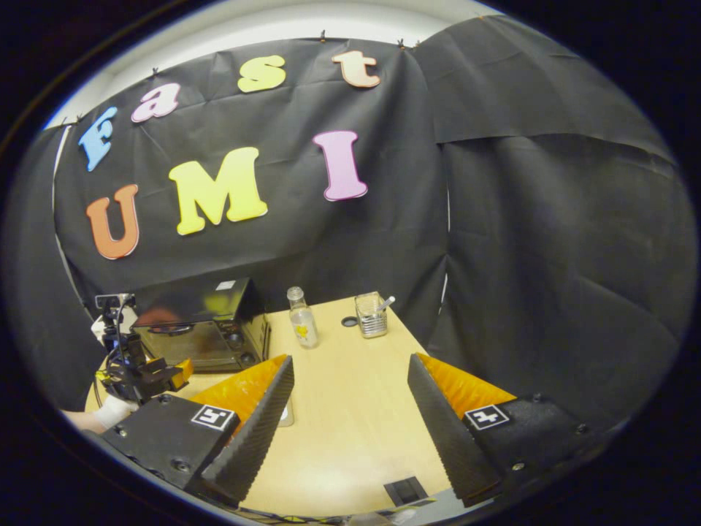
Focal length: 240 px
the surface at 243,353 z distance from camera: 440 mm
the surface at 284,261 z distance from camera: 815 mm
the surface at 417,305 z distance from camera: 1032 mm
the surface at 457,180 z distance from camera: 788 mm
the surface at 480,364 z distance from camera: 834 mm
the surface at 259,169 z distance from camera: 711 mm
